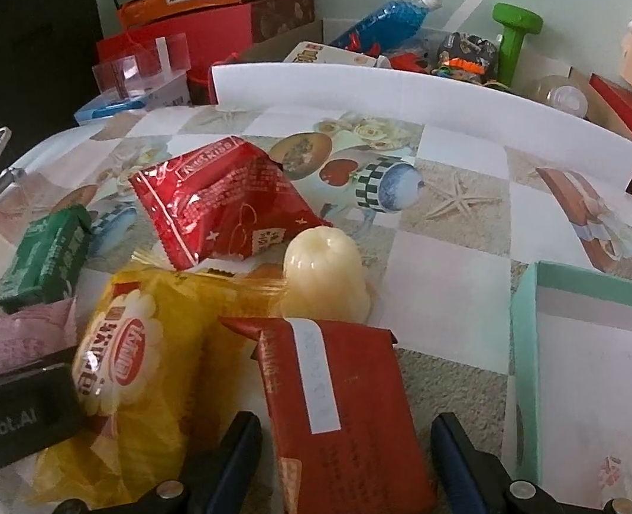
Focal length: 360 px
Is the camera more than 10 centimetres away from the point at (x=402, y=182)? Yes.
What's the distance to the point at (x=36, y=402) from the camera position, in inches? 3 inches.
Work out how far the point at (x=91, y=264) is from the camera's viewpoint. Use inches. 7 inches.
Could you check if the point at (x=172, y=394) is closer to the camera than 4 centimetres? No.
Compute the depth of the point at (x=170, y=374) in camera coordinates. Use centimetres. 10 centimetres.
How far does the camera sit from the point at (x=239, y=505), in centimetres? 8 centimetres.
